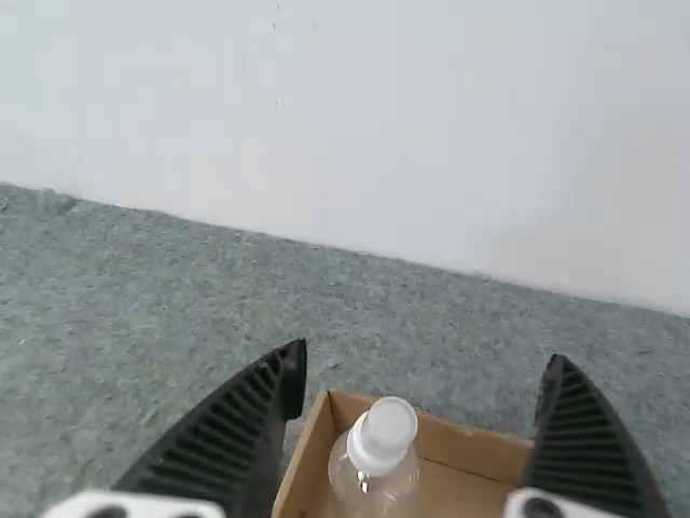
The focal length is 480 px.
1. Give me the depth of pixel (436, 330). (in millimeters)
471 mm.
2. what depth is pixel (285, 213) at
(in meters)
0.554 m.
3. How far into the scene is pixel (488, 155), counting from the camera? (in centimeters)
44.3 cm.
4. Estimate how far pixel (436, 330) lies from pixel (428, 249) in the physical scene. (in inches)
4.2 in.
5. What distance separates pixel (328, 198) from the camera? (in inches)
20.7 in.
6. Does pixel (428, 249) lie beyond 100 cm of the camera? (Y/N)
N.
